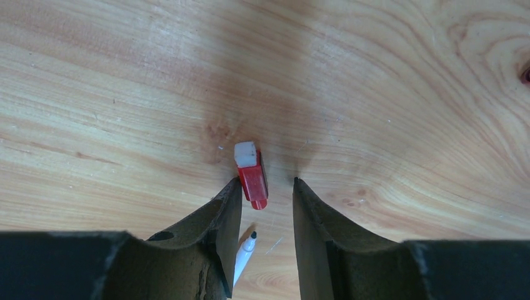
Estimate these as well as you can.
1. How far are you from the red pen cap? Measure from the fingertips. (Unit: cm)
Something like 1.8 centimeters.
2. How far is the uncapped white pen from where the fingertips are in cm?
Something like 6.4 centimeters.
